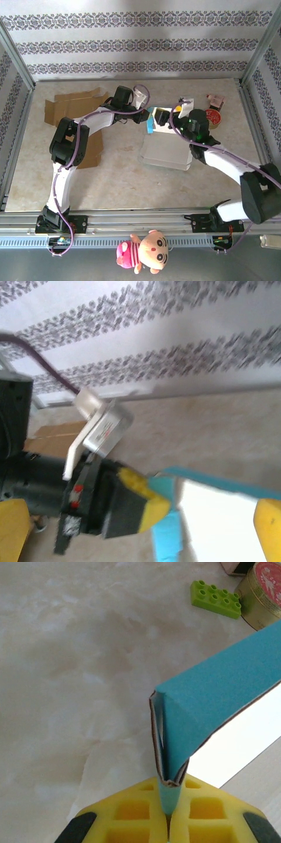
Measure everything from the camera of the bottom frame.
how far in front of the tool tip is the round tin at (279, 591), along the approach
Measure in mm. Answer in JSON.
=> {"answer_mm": 239}
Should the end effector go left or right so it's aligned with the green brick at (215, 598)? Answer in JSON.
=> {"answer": "right"}
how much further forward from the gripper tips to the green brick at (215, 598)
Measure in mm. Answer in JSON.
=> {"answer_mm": 228}
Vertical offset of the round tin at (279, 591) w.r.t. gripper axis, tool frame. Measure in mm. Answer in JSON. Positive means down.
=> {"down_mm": -74}
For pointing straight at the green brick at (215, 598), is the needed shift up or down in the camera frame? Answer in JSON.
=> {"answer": "up"}
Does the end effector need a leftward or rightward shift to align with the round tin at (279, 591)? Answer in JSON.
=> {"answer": "right"}
